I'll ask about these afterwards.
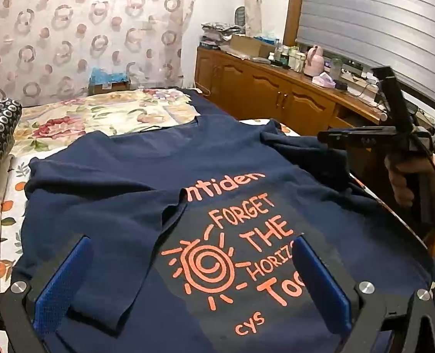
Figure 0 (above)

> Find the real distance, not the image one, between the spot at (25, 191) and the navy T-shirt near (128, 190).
122 mm
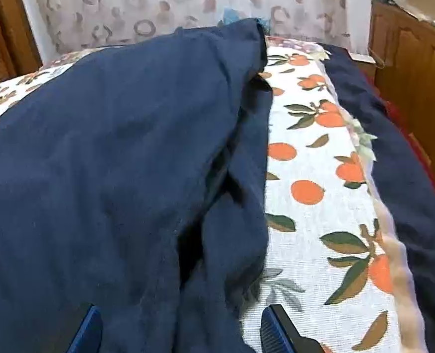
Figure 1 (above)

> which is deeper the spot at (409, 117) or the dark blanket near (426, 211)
the spot at (409, 117)
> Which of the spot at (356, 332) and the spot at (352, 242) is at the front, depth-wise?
the spot at (356, 332)
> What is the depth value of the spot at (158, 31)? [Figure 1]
1978 mm
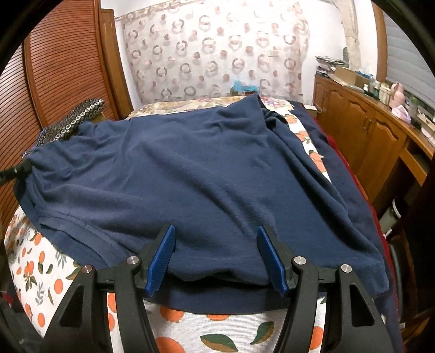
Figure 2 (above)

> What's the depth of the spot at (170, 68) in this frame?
1643 mm
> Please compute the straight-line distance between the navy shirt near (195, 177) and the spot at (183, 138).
95 mm
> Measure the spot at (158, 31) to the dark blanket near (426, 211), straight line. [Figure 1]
1980 mm
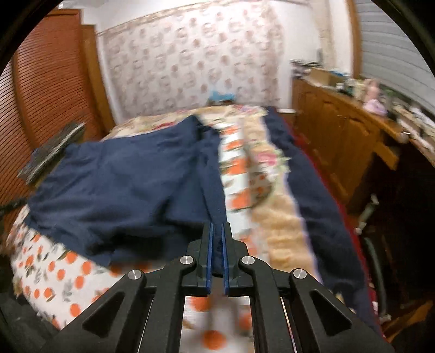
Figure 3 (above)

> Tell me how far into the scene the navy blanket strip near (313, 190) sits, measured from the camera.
550 mm
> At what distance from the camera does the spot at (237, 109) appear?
1286 mm
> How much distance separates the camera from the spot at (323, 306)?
46 mm
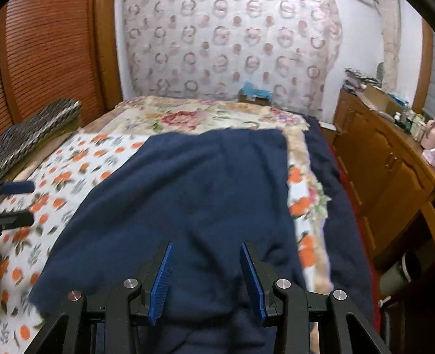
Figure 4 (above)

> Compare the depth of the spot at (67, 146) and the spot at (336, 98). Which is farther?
the spot at (336, 98)
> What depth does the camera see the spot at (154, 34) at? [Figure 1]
1994 mm
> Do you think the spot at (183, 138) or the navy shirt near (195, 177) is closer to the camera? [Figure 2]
the navy shirt near (195, 177)
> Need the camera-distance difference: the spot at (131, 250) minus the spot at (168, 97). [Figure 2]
-1804 mm
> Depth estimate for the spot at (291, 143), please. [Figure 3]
810 mm
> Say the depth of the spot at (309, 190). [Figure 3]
553 mm
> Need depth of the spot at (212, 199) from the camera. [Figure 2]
141 mm
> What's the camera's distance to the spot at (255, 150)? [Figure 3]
798 mm
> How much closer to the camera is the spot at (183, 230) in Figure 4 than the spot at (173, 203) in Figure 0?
69 mm
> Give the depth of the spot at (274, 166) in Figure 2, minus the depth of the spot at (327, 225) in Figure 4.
-364 mm
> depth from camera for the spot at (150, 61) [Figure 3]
1540 mm
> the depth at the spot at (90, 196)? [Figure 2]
150 mm
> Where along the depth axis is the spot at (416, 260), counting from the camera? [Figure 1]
433 mm
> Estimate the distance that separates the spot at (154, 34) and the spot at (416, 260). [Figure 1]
2065 mm
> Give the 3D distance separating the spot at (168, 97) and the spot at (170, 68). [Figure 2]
404 mm
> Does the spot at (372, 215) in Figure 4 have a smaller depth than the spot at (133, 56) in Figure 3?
yes
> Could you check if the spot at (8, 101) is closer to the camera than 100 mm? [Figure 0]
no
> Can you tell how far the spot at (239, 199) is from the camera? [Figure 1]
161 mm
